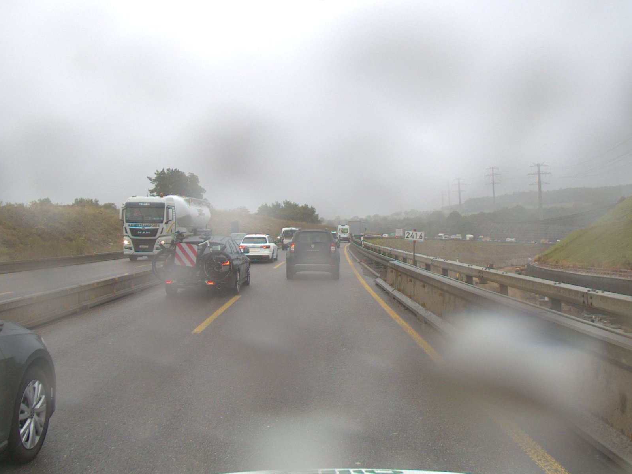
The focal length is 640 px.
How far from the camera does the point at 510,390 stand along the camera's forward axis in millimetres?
6594

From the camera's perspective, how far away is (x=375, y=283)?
16.9 meters

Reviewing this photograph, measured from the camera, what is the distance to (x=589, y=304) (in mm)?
6490

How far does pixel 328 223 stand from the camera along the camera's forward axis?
55.6 ft

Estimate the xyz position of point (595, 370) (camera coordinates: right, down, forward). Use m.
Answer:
(2.13, 0.97, 4.86)

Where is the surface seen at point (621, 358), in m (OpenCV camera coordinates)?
(2.07, 0.78, 4.30)

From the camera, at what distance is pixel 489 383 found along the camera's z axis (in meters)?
6.94

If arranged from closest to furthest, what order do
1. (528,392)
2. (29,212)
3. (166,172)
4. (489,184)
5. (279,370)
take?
1. (528,392)
2. (279,370)
3. (166,172)
4. (489,184)
5. (29,212)

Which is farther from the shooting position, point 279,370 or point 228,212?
point 228,212

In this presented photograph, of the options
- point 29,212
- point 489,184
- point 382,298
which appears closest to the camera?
point 382,298

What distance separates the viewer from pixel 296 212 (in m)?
20.6

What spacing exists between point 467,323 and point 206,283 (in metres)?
6.95

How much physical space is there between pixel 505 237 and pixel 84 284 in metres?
10.3

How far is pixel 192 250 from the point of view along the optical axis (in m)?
14.3

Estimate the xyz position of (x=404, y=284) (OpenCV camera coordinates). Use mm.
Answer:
(2336, 1210, 16801)

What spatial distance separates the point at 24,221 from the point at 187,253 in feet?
128

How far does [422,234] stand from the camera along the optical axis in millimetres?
16853

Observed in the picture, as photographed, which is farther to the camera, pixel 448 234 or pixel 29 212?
pixel 29 212

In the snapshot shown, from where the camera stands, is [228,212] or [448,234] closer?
[228,212]

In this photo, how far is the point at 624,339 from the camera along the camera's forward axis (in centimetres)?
441

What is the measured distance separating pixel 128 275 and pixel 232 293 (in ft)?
7.48

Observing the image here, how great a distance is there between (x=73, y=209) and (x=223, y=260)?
50988 mm

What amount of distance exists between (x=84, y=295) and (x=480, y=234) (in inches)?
382
